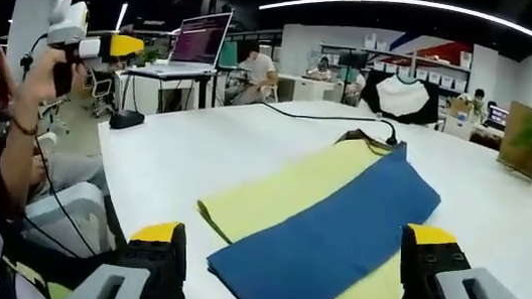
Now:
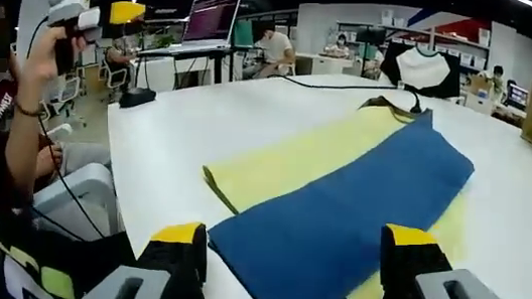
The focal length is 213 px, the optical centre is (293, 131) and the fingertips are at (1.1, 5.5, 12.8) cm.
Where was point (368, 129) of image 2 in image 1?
[345, 162]
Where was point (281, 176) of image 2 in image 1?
[268, 209]
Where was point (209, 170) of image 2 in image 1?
[203, 204]
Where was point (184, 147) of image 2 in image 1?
[175, 176]
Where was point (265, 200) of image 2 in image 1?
[255, 232]
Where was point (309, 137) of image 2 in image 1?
[291, 172]
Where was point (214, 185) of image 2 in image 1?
[208, 218]
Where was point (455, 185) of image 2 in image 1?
[421, 217]
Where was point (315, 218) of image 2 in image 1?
[297, 247]
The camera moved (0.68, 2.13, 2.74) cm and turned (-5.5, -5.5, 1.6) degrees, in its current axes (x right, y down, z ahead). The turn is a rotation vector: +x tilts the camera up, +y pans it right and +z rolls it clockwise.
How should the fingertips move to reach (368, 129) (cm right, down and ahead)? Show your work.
Same point in image 1: (345, 162)
Lens distortion: too large to triangulate
Depth ≈ 31.7 cm
Right of the camera ≈ 11.6 cm
Down from the camera ≈ -0.3 cm
From the fingertips = (right, down, depth) - fingertips = (11.6, -0.3, 31.7) - (1.1, 5.5, 12.8) = (10.5, -5.8, 18.9) cm
Is that point where the fingertips would close? no
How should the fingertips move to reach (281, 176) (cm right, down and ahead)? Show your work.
Same point in image 1: (268, 209)
Lens distortion: too large to triangulate
Depth ≈ 20.0 cm
Right of the camera = (x - centre x) * depth / focal length = (281 - 293) * 20.0 / 213 = -1.1 cm
Down from the camera = (y - centre y) * depth / focal length = (176 - 131) * 20.0 / 213 = 4.2 cm
From the fingertips = (right, down, depth) - fingertips = (-1.1, 4.2, 20.0) - (1.1, 5.5, 12.8) = (-2.2, -1.3, 7.2) cm
Is that point where the fingertips would close? no
